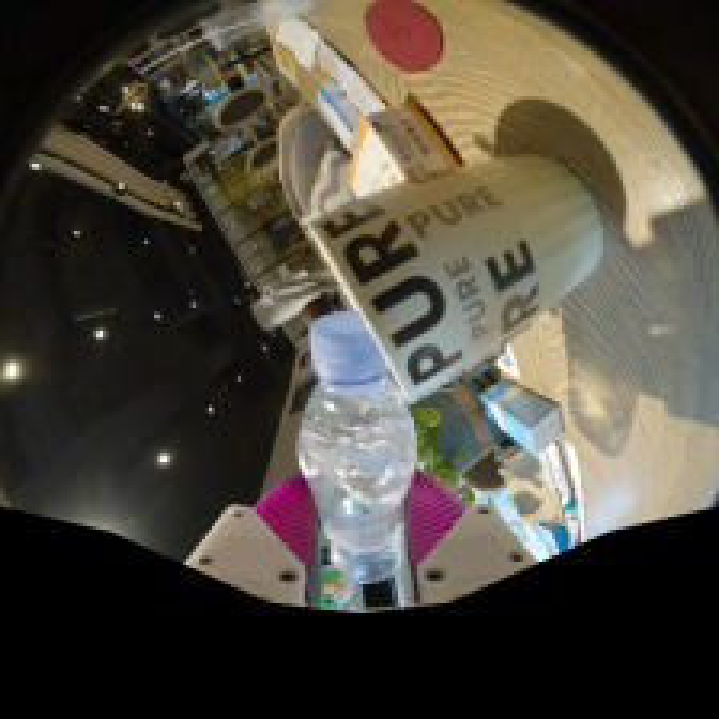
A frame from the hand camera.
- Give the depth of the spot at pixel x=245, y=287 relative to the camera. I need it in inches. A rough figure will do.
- about 212 in
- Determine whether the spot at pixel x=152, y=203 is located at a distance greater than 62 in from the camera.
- yes
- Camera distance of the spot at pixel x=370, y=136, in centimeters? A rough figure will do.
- about 16 cm
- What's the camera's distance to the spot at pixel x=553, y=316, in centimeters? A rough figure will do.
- about 17 cm
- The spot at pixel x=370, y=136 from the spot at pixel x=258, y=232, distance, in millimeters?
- about 6171 mm
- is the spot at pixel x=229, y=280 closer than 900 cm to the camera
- yes
